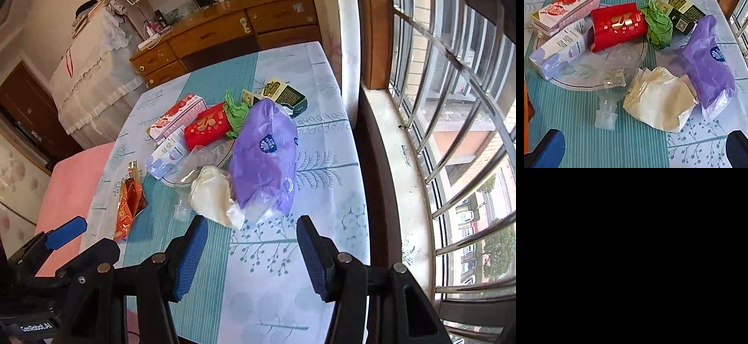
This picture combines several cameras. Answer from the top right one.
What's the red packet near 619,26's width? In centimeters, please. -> 8.9 centimeters.
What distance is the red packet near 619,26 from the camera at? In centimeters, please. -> 32.8 centimeters.
